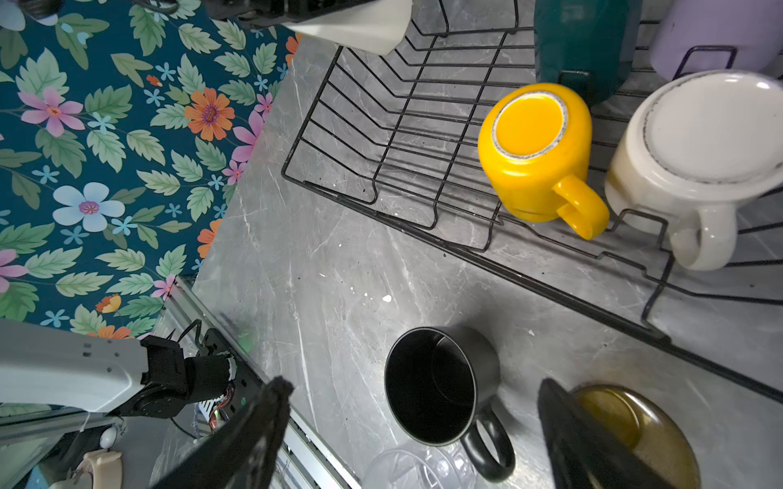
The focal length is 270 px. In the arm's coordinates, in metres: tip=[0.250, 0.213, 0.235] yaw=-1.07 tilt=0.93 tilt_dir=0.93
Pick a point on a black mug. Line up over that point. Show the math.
Black mug: pixel (441, 377)
Spot straight below the gripper: (514, 358)
Gap right in the picture ~ -0.078 m
Gap up in the picture ~ -0.019 m
Picture right, in the arm's axes = (cos(yaw), sin(yaw)) = (cos(-1.07), sin(-1.07)) = (0.480, -0.877)
Picture up, in the arm's axes = (-sin(yaw), cos(yaw)) = (0.877, 0.480)
Move = gap right * picture right + gap up * picture up = -0.078 * (0.480, -0.877) + (-0.019) * (0.877, 0.480) = (-0.054, 0.059) m
New position = tip + move = (0.250, 0.213) + (-0.054, 0.059) = (0.196, 0.272) m
Distance to move = sqrt((-0.054)**2 + 0.059**2) = 0.080 m
Lined up before the move (within 0.02 m)? 0.080 >= 0.02, so no
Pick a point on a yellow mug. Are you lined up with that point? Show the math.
Yellow mug: pixel (536, 128)
Spot straight below the gripper: (514, 358)
Gap right in the picture ~ 0.055 m
Gap up in the picture ~ 0.149 m
Picture right, in the arm's axes = (cos(yaw), sin(yaw)) = (cos(-1.07), sin(-1.07)) = (0.480, -0.877)
Picture up, in the arm's axes = (-sin(yaw), cos(yaw)) = (0.877, 0.480)
Move = gap right * picture right + gap up * picture up = 0.055 * (0.480, -0.877) + 0.149 * (0.877, 0.480) = (0.157, 0.023) m
New position = tip + move = (0.250, 0.213) + (0.157, 0.023) = (0.407, 0.236) m
Distance to move = sqrt(0.157**2 + 0.023**2) = 0.159 m
Lined up (within 0.02 m)? 0.159 >= 0.02, so no
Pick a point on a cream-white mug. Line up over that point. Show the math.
Cream-white mug: pixel (697, 160)
Spot straight below the gripper: (514, 358)
Gap right in the picture ~ 0.136 m
Gap up in the picture ~ 0.109 m
Picture right, in the arm's axes = (cos(yaw), sin(yaw)) = (cos(-1.07), sin(-1.07)) = (0.480, -0.877)
Picture up, in the arm's axes = (-sin(yaw), cos(yaw)) = (0.877, 0.480)
Move = gap right * picture right + gap up * picture up = 0.136 * (0.480, -0.877) + 0.109 * (0.877, 0.480) = (0.161, -0.067) m
New position = tip + move = (0.250, 0.213) + (0.161, -0.067) = (0.411, 0.146) m
Distance to move = sqrt(0.161**2 + (-0.067)**2) = 0.174 m
Lined up before the move (within 0.02 m)? 0.174 >= 0.02, so no
